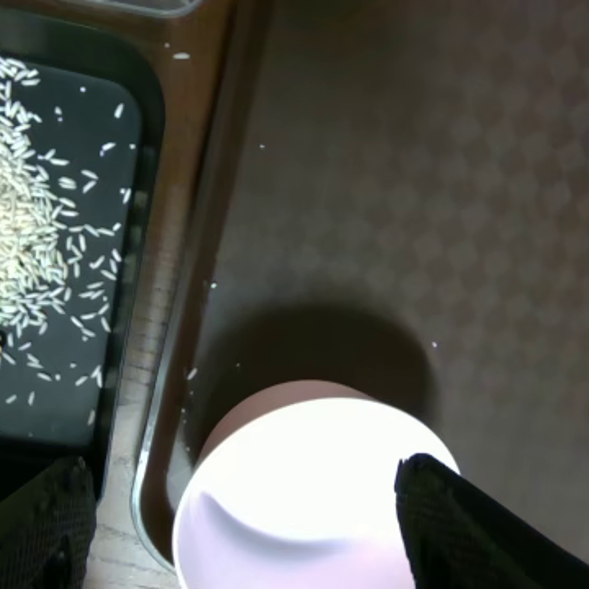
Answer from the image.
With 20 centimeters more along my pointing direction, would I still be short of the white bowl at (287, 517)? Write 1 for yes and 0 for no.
0
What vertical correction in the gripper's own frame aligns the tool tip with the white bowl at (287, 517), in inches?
down 5.5
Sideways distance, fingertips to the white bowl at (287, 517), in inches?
right 0.9
